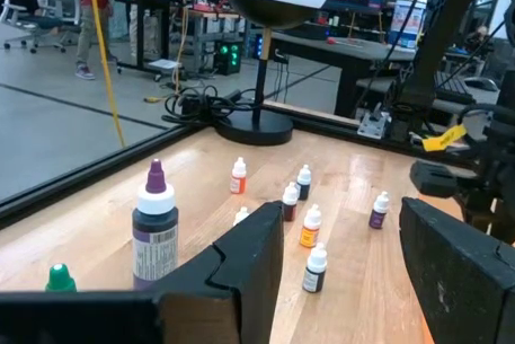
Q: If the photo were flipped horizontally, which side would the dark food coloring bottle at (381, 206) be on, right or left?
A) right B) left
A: B
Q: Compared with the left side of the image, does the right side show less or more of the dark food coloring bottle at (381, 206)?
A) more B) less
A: A
